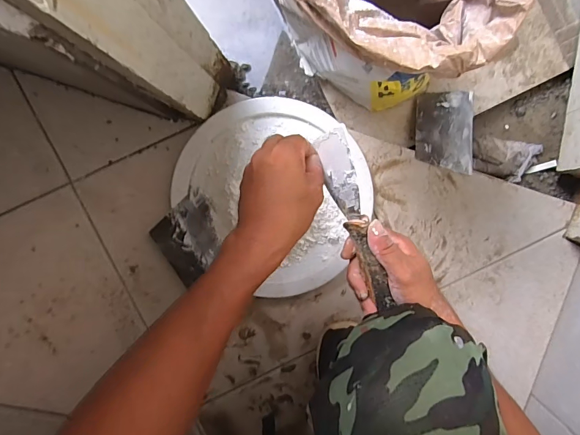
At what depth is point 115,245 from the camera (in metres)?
0.67

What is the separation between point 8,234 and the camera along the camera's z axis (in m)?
0.70

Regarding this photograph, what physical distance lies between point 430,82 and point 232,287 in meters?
0.50

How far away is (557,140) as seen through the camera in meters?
0.62

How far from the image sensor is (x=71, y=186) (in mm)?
679

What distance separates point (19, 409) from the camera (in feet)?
2.31

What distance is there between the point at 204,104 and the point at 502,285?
21.74 inches

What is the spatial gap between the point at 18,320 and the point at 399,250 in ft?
2.07

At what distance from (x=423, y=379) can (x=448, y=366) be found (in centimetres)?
2.0

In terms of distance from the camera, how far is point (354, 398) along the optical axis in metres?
0.23

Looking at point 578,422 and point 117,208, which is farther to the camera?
point 117,208

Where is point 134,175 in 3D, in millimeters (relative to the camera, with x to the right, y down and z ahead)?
(-237, -66, 665)

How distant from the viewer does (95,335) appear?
0.68m

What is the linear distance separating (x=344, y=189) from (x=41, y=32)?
0.950ft

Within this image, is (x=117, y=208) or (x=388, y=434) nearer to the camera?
(x=388, y=434)

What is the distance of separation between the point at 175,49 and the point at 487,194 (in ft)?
1.60

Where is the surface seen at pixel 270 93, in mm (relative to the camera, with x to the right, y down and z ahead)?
(-27, -216, 695)

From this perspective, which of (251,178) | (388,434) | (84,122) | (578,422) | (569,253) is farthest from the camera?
(84,122)

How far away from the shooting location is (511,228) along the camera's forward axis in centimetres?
59.0

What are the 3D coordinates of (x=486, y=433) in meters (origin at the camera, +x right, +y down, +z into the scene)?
(0.115, 0.127, 0.210)

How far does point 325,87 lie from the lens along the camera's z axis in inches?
25.87

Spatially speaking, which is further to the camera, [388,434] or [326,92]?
[326,92]

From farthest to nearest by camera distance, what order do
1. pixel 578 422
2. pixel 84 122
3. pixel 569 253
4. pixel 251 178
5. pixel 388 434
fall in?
pixel 84 122
pixel 569 253
pixel 578 422
pixel 251 178
pixel 388 434
